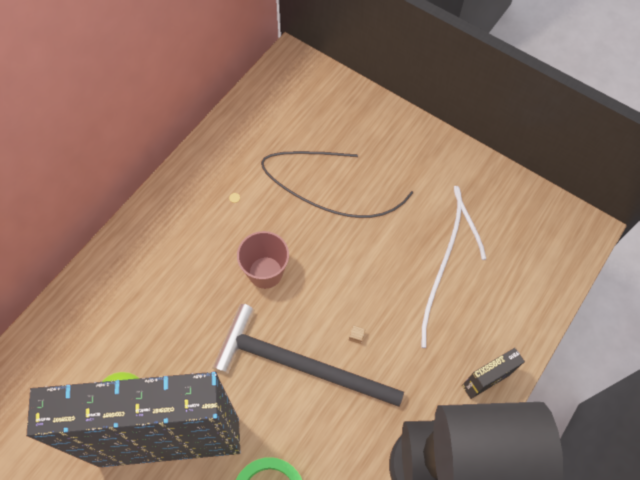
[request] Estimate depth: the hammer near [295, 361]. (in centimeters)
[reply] 106.1
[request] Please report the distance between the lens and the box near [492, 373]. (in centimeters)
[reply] 99.3
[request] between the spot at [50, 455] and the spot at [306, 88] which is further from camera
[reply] spot at [306, 88]
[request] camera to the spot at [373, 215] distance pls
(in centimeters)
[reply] 119.1
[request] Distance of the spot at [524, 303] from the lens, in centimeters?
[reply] 113.3
